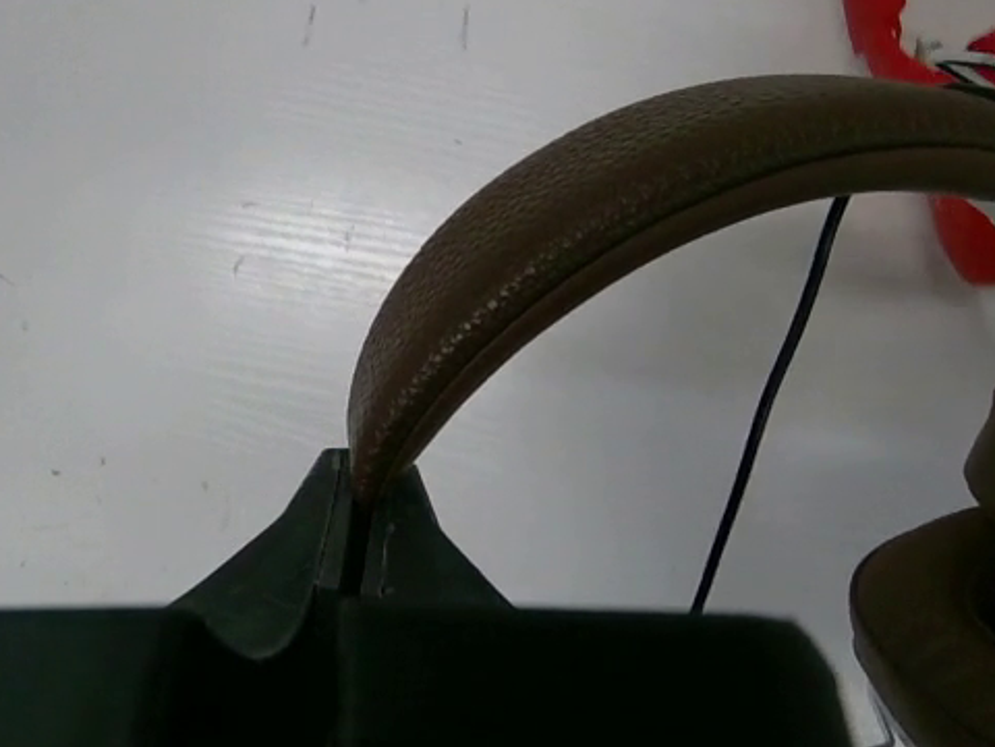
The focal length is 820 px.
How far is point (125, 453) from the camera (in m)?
0.37
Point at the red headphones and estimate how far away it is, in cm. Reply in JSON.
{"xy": [987, 254], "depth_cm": 24.2}
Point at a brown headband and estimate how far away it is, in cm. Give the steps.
Location: (697, 160)
Opposite edges: (360, 364), (977, 98)
Span in pixels = sqrt((977 - 360)**2 + (364 - 98)**2) = 672 px
Actual span ~ 9.1 cm
Distance from the camera = focal length * actual span / span in pixels = 820 * 9.1 / 672 = 11.1 cm
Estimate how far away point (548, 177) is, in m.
0.11
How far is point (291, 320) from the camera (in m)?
0.34
